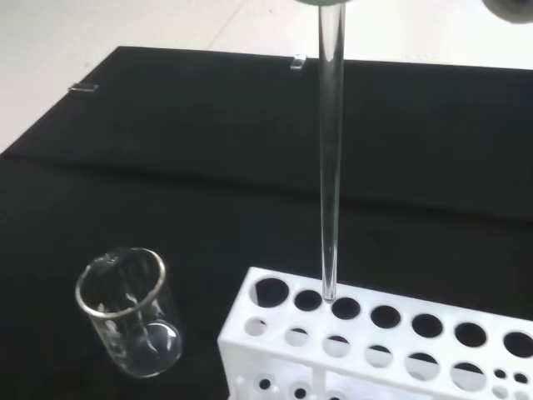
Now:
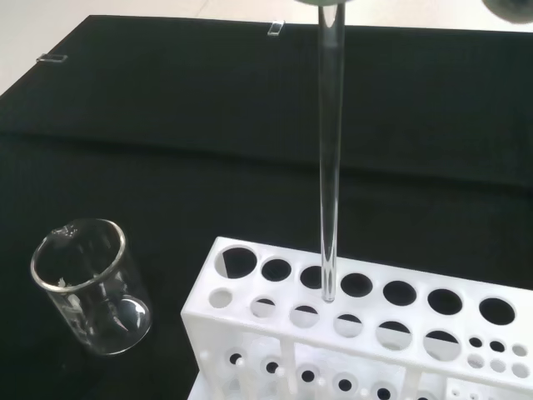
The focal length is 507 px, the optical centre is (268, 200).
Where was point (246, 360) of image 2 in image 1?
[278, 386]
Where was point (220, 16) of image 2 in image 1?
[243, 49]
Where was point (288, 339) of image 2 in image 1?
[320, 368]
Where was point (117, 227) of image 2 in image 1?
[156, 256]
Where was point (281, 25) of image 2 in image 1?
[303, 60]
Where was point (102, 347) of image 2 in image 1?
[136, 370]
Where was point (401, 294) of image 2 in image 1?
[428, 326]
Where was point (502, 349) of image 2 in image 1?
[525, 381]
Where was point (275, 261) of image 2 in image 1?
[306, 291]
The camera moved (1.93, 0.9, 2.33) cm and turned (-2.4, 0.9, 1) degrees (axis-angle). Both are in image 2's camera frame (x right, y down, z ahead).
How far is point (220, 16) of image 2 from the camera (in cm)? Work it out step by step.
Match in image 1: (243, 49)
Lens distortion: small
Corrected for the turn = (243, 49) rotated by (2.4, -0.9, -1) degrees = (232, 26)
Disparity in x = 232 − 220 = 12 px
Pixels from centre = 232 − 268 = -36 px
Depth = (focal length × move right − pixels from centre × move ahead) ÷ disparity = (507 × 1.93 − (-36) × 2.33) ÷ 12 = (978.51 − (-83.88)) ÷ 12 = 1062.39 ÷ 12 = 88.5 cm
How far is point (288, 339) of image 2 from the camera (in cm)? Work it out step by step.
Match in image 1: (320, 368)
Lens distortion: small
Corrected for the turn = (320, 368) rotated by (2.4, -0.9, -1) degrees = (314, 344)
Disparity in x = 314 − 288 = 26 px
Pixels from centre = 314 − 268 = 46 px
Depth = (focal length × move right − pixels from centre × move ahead) ÷ disparity = (507 × 1.93 − 46 × 2.33) ÷ 26 = (978.51 − 107.18) ÷ 26 = 871.33 ÷ 26 = 33.5 cm
